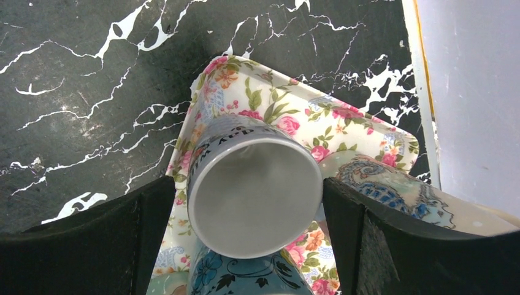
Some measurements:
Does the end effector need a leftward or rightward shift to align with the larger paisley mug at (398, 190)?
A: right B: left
A
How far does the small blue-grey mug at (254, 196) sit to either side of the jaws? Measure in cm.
0.4 centimeters to the right
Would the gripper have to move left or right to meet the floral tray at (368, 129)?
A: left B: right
B
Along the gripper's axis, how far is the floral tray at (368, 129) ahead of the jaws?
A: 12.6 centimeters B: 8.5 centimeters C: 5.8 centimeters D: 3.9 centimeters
B
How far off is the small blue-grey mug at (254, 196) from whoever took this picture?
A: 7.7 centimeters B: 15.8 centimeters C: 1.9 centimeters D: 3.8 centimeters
B
